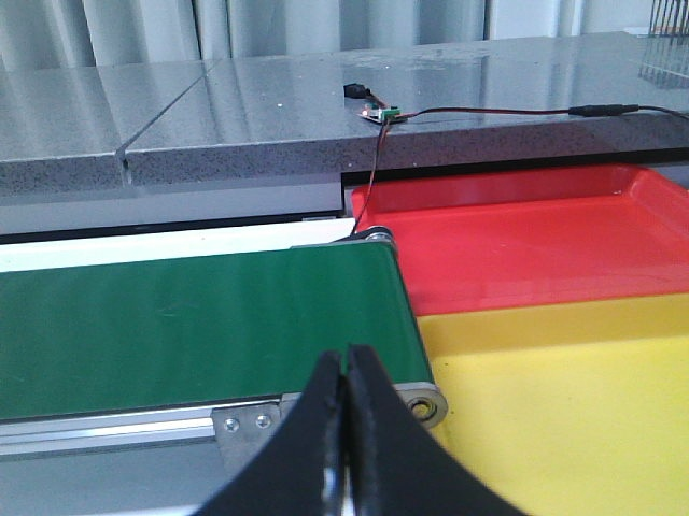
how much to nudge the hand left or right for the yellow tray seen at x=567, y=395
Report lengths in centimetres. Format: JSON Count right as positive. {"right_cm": 13.9}
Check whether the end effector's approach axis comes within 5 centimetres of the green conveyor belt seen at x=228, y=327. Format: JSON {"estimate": false}
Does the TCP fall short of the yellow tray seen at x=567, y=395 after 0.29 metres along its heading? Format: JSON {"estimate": false}
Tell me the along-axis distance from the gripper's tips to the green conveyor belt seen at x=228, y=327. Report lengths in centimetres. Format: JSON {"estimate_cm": 17.6}
